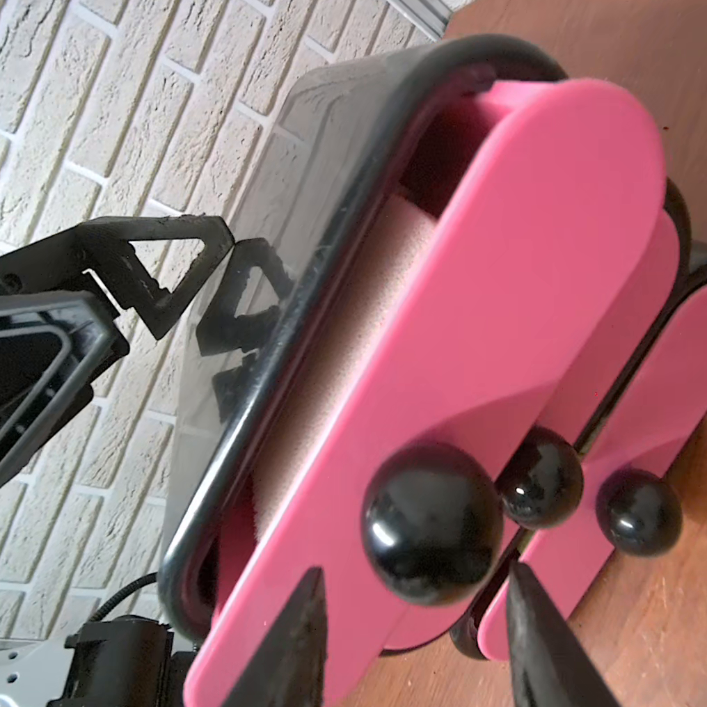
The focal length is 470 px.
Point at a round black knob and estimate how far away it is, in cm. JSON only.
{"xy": [430, 511], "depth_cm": 9.9}
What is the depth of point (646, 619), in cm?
19.4
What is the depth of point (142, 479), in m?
0.653
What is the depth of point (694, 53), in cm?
27.4
